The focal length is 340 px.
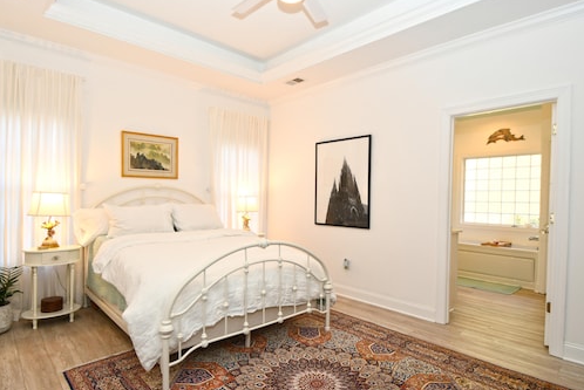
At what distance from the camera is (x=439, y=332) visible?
3.28 m

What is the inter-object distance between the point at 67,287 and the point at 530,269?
5970 mm

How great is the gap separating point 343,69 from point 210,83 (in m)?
1.82

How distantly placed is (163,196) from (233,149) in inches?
49.8

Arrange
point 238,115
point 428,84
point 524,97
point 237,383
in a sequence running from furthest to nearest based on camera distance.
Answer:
point 238,115 > point 428,84 > point 524,97 > point 237,383

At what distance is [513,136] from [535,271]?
2213 millimetres

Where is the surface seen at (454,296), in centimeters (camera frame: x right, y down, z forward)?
(184, 116, 394)

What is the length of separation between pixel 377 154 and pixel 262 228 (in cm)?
227

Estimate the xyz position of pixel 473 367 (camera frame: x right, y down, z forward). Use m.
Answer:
(1.34, 1.28, 2.58)

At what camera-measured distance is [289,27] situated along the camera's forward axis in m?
3.70

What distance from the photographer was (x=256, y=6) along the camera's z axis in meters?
2.54

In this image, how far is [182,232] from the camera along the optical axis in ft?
12.1

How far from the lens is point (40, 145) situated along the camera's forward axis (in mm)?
3328

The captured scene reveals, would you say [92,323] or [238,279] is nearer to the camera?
[238,279]

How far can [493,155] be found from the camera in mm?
5996

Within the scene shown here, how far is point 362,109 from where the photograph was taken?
4221 mm

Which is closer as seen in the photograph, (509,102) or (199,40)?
(509,102)

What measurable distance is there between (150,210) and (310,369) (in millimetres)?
2402

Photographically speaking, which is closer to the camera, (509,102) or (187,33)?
(509,102)

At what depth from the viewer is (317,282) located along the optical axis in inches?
121

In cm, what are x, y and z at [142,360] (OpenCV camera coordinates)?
(-94, 103, 206)

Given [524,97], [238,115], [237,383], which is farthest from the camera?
[238,115]

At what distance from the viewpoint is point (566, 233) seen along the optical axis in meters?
2.82
